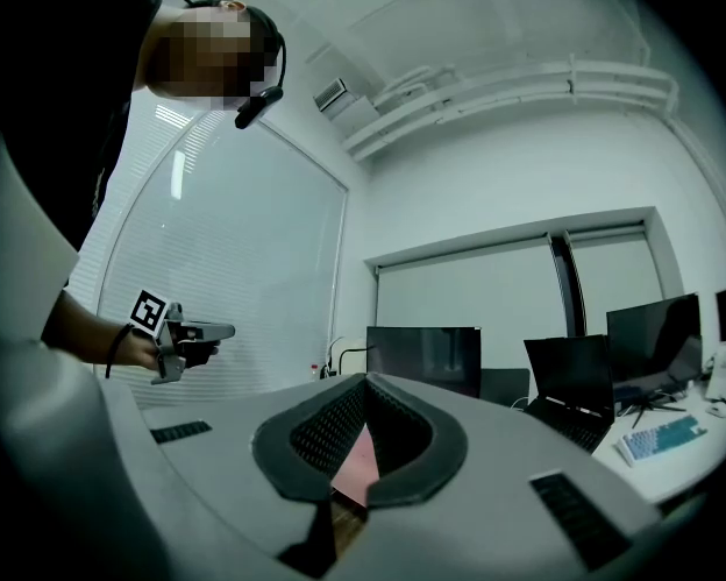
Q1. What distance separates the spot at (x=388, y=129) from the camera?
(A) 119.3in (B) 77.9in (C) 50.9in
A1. (C)

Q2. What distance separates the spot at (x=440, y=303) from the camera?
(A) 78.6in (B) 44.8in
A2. (B)

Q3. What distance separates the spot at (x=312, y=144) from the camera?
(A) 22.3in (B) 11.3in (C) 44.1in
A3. (C)

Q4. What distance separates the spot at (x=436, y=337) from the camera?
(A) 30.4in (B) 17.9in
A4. (A)

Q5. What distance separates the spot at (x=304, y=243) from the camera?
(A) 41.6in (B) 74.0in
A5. (A)

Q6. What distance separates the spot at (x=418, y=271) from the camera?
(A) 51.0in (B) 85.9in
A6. (A)

